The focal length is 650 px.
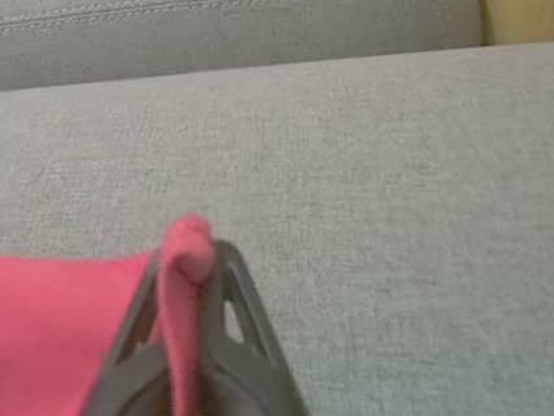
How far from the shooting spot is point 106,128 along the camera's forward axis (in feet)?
0.887

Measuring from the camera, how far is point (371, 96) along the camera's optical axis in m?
0.272

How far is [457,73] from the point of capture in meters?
0.283

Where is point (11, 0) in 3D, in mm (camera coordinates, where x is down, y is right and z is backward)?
(-151, -192, -445)

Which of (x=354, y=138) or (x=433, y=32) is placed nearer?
(x=354, y=138)

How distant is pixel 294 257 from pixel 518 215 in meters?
0.069

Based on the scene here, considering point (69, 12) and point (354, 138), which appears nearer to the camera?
point (354, 138)

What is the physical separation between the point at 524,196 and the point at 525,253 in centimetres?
2.5

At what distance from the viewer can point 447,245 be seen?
19.8 cm

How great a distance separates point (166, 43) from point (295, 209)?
0.868ft

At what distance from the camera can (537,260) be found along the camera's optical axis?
0.629 ft

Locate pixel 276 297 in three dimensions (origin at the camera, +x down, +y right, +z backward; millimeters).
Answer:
(26, -1, -186)

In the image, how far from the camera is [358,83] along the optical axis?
0.928ft

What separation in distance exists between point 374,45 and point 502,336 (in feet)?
1.006

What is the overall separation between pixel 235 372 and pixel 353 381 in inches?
3.72

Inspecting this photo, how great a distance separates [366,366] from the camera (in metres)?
0.169

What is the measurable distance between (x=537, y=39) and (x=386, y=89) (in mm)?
204

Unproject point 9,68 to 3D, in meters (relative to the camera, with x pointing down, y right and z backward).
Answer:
(-0.101, -0.193, -0.446)

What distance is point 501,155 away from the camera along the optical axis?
230 millimetres

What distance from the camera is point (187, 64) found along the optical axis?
44.2 cm
